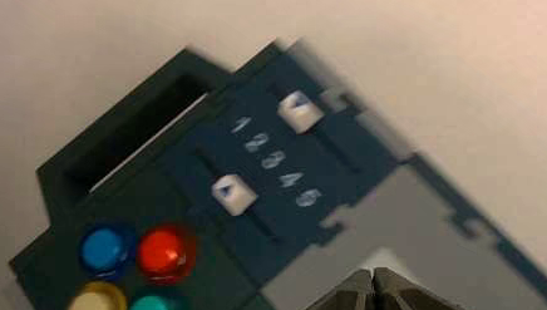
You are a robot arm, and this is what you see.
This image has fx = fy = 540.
**Distance of the spot at pixel (127, 118) from the lens (meters)? A rough figure will do.**
0.33 metres

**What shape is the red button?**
The red button is round.

**distance from the spot at pixel (127, 118) to the blue button at (106, 250) (meters)? A rough figure will do.**
0.08 metres

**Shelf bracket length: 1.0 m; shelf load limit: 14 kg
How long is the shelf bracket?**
1.0 m

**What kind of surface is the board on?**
A plain, pale surface

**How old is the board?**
Can't tell from the photo

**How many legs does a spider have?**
Eight legs

